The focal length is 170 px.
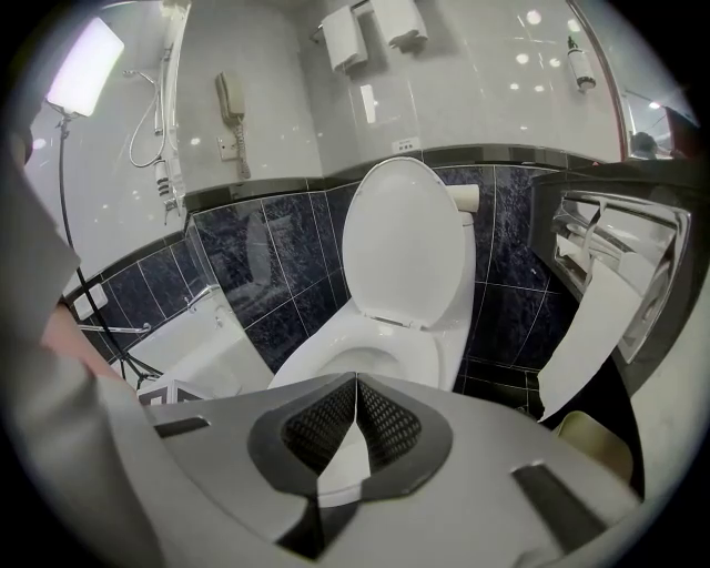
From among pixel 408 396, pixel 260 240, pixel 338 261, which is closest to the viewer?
pixel 408 396

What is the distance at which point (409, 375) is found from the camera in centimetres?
33.9

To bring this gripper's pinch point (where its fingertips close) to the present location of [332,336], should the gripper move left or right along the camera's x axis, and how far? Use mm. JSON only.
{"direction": "left", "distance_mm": 65}

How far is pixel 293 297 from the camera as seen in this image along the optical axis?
0.690 meters

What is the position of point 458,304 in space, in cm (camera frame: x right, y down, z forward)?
(27.4, 4.0, 40.8)

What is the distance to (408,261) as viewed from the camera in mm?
420

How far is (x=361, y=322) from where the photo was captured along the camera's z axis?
503mm

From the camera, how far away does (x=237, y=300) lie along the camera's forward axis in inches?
19.56

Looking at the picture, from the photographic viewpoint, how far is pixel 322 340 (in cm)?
47.0

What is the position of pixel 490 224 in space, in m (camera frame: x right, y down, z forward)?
(0.438, -0.213, 0.441)

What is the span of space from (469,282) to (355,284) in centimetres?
34.2

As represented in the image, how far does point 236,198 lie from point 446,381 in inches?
30.15

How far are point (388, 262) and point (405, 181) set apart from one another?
0.712 feet

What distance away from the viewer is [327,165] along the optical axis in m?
0.659

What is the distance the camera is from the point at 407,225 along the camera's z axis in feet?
1.304

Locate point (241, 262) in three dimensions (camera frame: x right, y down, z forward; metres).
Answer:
(-0.383, -0.091, 0.488)

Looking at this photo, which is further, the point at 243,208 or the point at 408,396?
the point at 243,208

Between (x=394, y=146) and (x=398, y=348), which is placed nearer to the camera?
(x=398, y=348)

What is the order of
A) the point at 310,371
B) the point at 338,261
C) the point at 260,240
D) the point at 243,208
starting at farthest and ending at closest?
the point at 338,261 → the point at 260,240 → the point at 243,208 → the point at 310,371

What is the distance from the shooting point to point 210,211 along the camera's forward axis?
1.231 feet

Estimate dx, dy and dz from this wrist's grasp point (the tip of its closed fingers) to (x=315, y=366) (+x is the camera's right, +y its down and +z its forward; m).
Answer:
(-0.100, 0.149, 0.303)

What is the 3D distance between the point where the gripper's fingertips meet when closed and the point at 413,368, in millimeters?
300

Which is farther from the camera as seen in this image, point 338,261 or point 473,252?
point 338,261

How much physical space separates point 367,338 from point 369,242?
278 millimetres

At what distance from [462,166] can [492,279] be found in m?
0.398

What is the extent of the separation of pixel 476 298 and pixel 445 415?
676 mm

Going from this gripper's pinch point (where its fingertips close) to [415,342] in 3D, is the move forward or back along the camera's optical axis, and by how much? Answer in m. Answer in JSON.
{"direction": "forward", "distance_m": 0.285}
